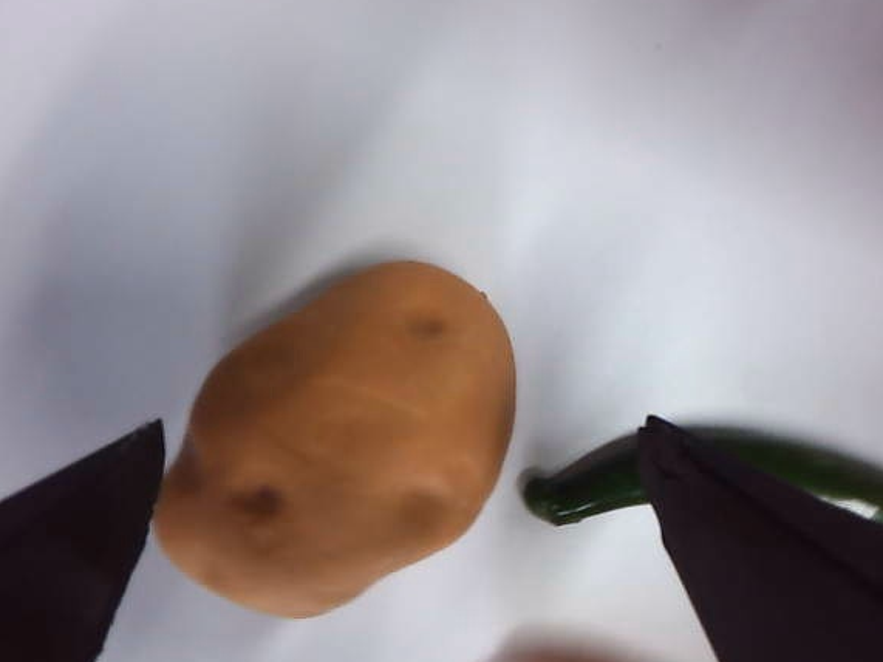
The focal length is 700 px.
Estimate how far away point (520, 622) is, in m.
0.201
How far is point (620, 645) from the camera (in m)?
0.199
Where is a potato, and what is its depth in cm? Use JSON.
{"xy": [339, 436], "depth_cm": 14.2}
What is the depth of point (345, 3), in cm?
20.9
